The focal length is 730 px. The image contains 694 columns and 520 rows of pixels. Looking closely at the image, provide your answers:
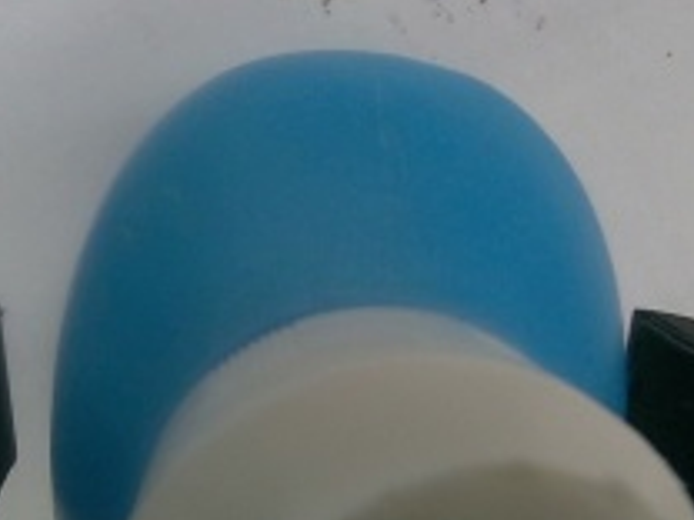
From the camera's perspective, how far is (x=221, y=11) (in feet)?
0.687

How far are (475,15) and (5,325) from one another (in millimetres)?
169

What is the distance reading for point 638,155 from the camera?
0.235 m

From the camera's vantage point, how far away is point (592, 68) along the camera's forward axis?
22.9cm

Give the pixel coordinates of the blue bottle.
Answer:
[331, 275]

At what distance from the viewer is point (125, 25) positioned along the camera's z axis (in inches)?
8.08

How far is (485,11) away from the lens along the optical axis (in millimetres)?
221

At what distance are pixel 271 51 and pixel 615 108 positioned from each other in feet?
0.341

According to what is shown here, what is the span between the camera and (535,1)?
0.223 m

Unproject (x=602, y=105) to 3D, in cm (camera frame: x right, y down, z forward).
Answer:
(7.4, -4.6, 23.1)

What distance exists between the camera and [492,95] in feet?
0.736

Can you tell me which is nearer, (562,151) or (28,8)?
(28,8)

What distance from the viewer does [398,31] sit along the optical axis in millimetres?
218

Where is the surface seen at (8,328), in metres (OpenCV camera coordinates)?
(-0.105, 0.021, 0.212)

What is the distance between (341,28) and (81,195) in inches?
3.59

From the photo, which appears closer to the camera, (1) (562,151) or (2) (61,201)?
(2) (61,201)

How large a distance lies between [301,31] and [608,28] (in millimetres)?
90
